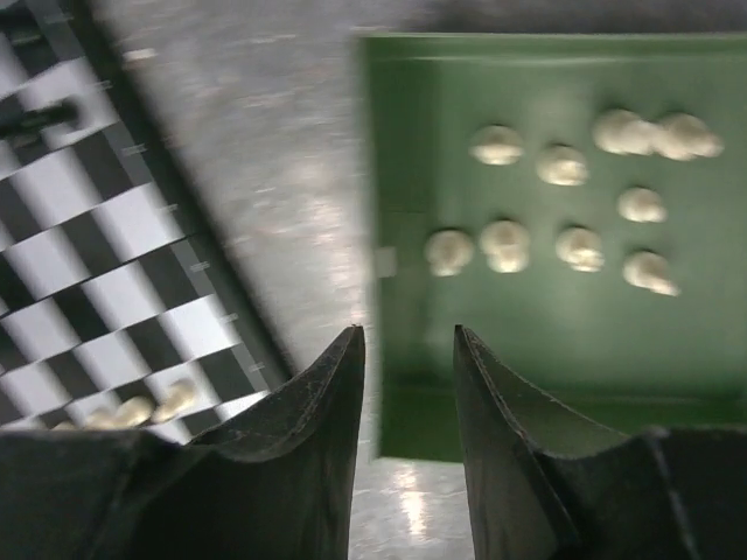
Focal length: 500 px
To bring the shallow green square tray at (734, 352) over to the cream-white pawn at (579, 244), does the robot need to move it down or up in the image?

Up

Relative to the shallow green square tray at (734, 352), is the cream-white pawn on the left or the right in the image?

Left

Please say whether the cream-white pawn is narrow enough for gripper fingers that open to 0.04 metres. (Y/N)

Y

